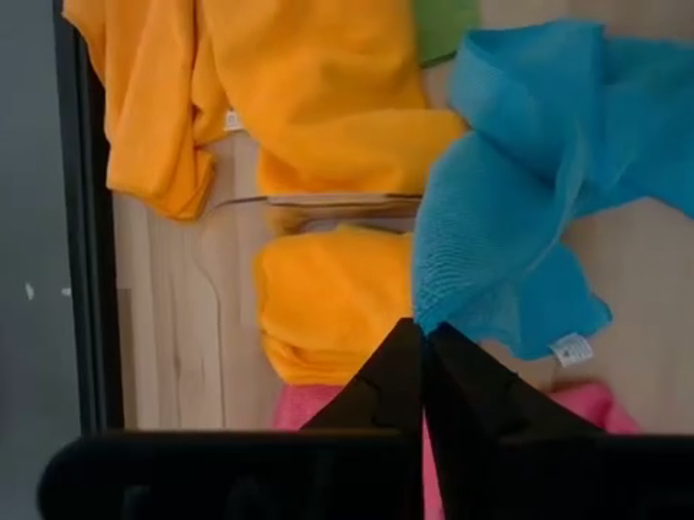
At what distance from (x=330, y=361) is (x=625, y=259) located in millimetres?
202

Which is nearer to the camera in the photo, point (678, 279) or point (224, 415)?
point (678, 279)

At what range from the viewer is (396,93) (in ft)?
1.025

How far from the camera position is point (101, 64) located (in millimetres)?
395

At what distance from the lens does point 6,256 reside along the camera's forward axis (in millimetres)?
499

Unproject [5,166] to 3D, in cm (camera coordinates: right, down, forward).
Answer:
(-33.4, -9.2, 48.7)

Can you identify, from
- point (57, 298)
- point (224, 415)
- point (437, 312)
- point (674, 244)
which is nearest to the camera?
point (437, 312)

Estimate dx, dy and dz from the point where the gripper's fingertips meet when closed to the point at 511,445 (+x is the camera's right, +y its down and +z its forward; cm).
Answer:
(0.0, 0.2, -5.5)

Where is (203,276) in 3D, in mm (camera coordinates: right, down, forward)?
(-119, 14, 403)

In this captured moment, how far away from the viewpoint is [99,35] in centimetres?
38.6

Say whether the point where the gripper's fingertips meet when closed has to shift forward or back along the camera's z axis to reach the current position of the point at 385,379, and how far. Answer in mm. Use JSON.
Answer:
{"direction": "back", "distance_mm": 35}

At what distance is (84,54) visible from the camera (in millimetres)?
413

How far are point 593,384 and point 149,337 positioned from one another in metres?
0.365

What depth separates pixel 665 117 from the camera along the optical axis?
0.257 metres

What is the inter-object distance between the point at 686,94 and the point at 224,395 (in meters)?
0.398

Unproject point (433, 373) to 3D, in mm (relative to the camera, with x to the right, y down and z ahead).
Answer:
(16, 21, 85)

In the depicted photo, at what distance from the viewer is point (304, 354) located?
12.31 inches

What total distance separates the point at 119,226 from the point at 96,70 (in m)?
0.129

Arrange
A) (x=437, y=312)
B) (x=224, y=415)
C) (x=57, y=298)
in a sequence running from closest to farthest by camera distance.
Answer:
(x=437, y=312), (x=224, y=415), (x=57, y=298)

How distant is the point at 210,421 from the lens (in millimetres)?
417

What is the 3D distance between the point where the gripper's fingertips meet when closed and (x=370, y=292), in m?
0.167

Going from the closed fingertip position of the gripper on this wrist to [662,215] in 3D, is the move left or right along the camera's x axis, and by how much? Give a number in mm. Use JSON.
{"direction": "right", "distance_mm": 178}

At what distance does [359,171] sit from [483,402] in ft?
0.785

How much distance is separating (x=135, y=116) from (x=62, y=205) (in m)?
0.147

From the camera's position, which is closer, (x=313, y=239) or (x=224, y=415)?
(x=313, y=239)

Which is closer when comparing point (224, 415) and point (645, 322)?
point (645, 322)

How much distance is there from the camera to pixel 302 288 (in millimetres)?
300
